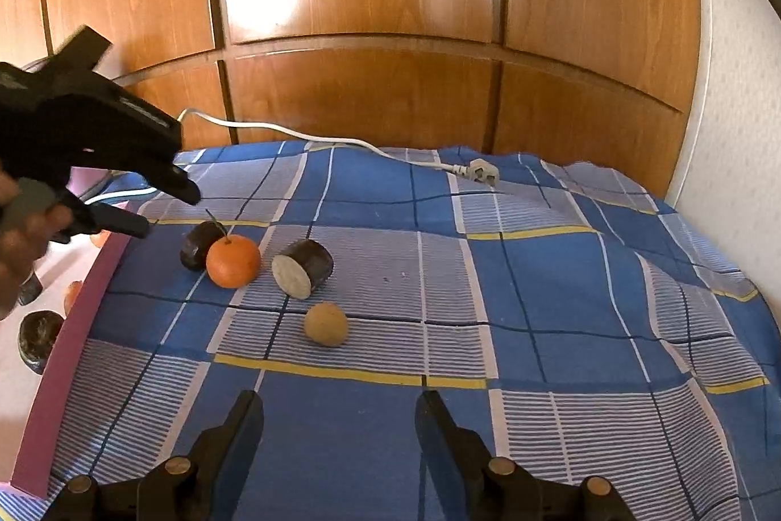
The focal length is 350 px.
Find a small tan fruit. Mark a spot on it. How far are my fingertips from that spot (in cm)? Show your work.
Where the fingertips would meet: at (341, 400), depth ~ 12.9 cm
Small tan fruit: at (324, 324), depth ~ 20.1 cm
Ahead = object depth - fingertip depth = 20.1 - 12.9 = 7.2 cm
Right of the fingertips ~ -0.9 cm
Down from the fingertips ~ -2.5 cm
Distance = sqrt(ahead**2 + right**2 + down**2) = sqrt(7.2**2 + (-0.9)**2 + (-2.5)**2) = 7.7 cm
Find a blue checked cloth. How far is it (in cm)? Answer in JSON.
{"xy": [545, 305], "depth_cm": 22.7}
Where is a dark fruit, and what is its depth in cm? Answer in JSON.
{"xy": [37, 333], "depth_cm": 17.7}
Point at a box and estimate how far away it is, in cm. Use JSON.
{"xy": [62, 378], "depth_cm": 17.0}
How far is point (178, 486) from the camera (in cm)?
6.6
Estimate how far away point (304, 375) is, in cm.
19.5
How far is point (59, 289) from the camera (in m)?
0.251
